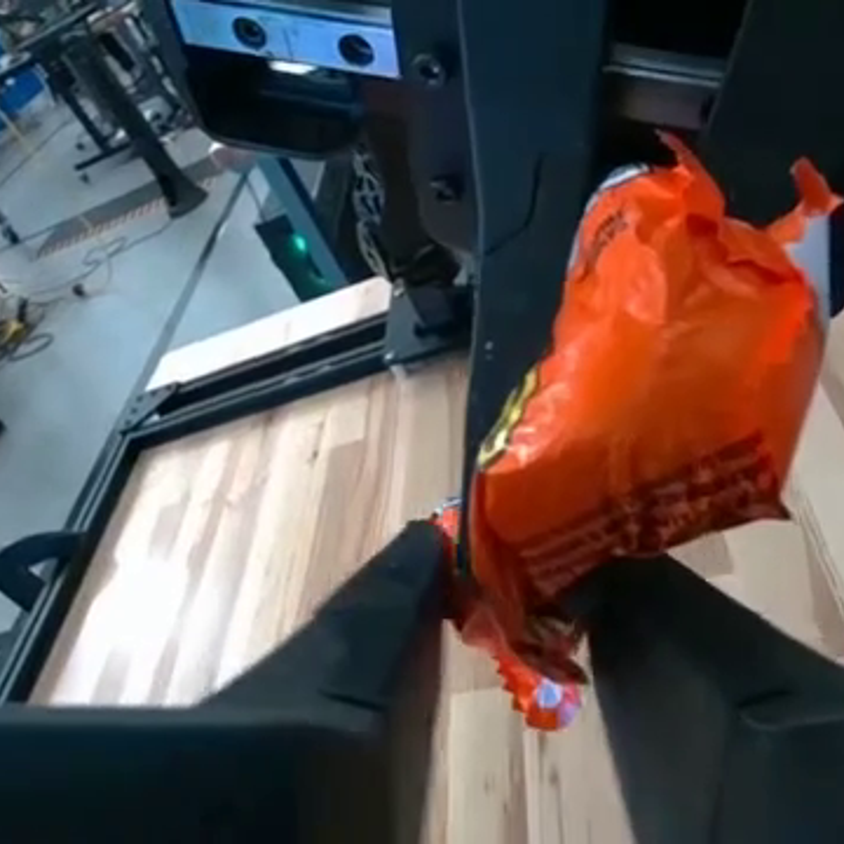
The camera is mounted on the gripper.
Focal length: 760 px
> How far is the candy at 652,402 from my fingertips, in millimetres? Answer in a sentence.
The separation between the fingertips and the candy at 652,402 measures 49 mm.
